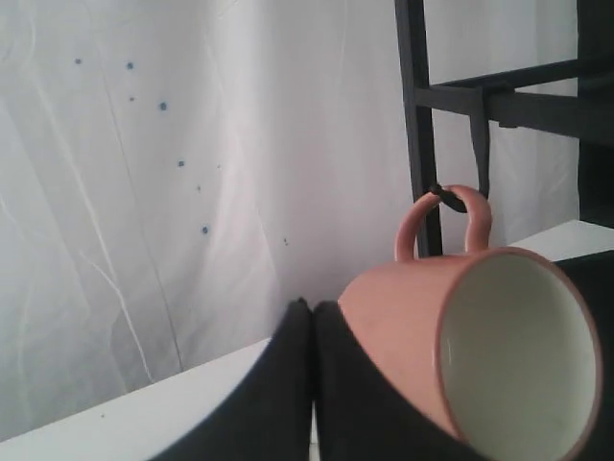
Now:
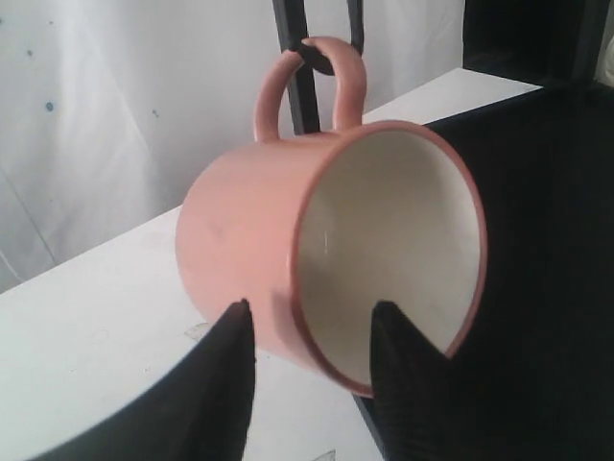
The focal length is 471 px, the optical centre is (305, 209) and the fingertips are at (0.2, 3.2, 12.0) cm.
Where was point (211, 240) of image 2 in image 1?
[364, 331]
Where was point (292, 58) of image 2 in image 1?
[432, 198]
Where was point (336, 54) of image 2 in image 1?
[468, 197]
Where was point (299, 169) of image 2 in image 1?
[438, 280]
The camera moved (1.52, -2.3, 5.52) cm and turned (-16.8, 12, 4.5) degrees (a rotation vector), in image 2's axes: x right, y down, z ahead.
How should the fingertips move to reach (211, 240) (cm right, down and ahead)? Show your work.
In image 1: (364, 331)
Lens distortion: small
With the camera's turn undone = (364, 331) rotated by (16.8, -12, -4.5) degrees = (268, 189)
Disparity in x = 268 - 211 = 57 px
Pixels from centre = 268 - 305 = -37 px
Depth = (focal length × move right - pixels from centre × move ahead) / disparity = (471 × 1.52 - (-37) × 5.52) / 57 = (715.92 - (-204.24)) / 57 = 920.16 / 57 = 16.1 cm
Right of the camera = (x - centre x) × depth / focal length = (211 - 305) × 16.1 / 471 = -3.2 cm
Down from the camera = (y - centre y) × depth / focal length = (240 - 209) × 16.1 / 471 = 1.1 cm
Offset = (right, down, depth) - fingertips = (-3.2, 1.1, 16.1) - (0.2, 3.2, 12.0) = (-3.4, -2.1, 4.1) cm
If I closed now, would that point be between the fingertips? no
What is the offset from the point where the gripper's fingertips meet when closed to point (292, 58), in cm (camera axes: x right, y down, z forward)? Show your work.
In image 1: (432, 198)
Lens distortion: small
With the camera's turn undone = (432, 198) rotated by (16.8, -12, -4.5) degrees = (327, 51)
Disparity in x = 327 - 292 = 35 px
Pixels from centre = 327 - 305 = 22 px
Depth = (focal length × move right - pixels from centre × move ahead) / disparity = (471 × 1.52 - 22 × 5.52) / 35 = (715.92 - 121.44) / 35 = 594.48 / 35 = 17.0 cm
Right of the camera = (x - centre x) × depth / focal length = (292 - 305) × 17.0 / 471 = -0.5 cm
Down from the camera = (y - centre y) × depth / focal length = (58 - 209) × 17.0 / 471 = -5.5 cm
Offset = (right, down, depth) - fingertips = (-0.5, -5.5, 17.0) - (0.2, 3.2, 12.0) = (-0.7, -8.7, 5.0) cm
If I closed now, would that point be between the fingertips? no
